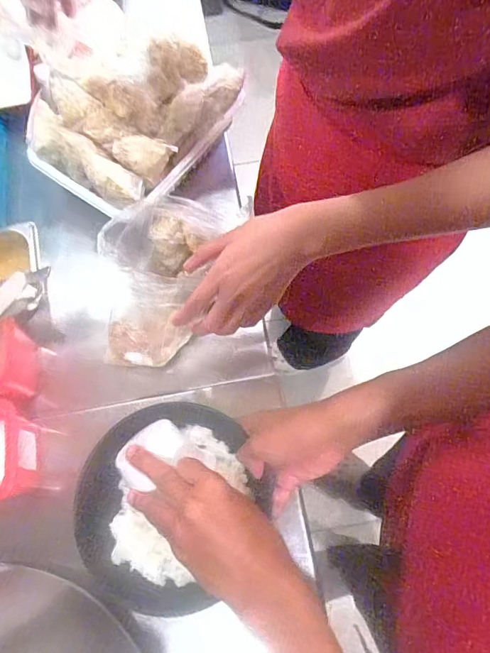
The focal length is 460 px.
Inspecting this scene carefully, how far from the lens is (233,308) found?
1.405 feet

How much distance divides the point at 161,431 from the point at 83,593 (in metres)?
0.167

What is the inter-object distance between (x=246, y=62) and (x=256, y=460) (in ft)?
6.864

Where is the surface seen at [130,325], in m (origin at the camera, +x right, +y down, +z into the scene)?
(-0.134, -0.001, 0.536)

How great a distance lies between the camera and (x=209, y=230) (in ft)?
1.748

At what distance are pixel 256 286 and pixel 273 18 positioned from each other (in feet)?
6.040

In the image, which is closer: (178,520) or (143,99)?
(178,520)

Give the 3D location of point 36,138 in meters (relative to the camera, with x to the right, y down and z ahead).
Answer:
(-0.256, -0.231, 0.563)

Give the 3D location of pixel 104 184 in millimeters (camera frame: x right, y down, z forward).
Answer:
(-162, -163, 526)

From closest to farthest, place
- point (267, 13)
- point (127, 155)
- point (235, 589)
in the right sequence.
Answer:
point (235, 589)
point (127, 155)
point (267, 13)

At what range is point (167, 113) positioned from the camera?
0.576m

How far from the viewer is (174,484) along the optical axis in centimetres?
36.9

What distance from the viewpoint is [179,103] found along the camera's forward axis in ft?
1.826

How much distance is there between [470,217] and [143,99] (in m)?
0.416

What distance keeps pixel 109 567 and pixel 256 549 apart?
0.171 metres

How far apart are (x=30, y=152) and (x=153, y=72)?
185 mm

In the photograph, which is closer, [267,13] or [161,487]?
[161,487]

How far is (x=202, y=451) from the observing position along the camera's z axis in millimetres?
463

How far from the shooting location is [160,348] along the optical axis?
0.530 metres

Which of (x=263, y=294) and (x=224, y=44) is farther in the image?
(x=224, y=44)

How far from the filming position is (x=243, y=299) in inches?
16.67

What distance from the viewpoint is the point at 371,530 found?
3.811 feet

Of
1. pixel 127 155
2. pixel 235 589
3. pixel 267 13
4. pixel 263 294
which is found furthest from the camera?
pixel 267 13
